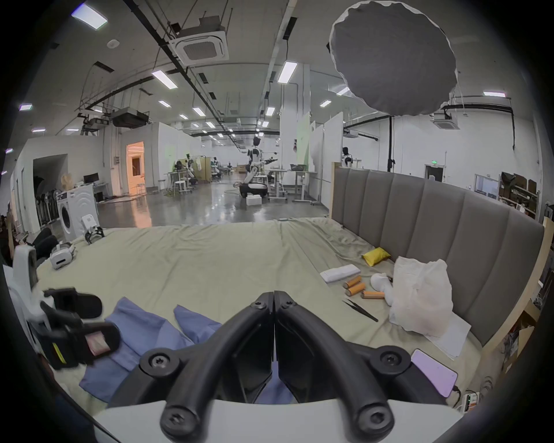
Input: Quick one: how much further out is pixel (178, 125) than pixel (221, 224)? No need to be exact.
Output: 5.0 meters
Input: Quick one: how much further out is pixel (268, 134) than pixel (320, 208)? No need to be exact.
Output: 3.2 meters
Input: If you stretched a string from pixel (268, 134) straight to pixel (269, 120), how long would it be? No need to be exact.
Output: 0.7 meters
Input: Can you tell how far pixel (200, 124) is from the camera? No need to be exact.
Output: 6.3 meters
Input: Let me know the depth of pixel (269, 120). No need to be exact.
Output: 6.4 meters
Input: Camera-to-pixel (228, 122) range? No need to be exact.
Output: 6.5 meters
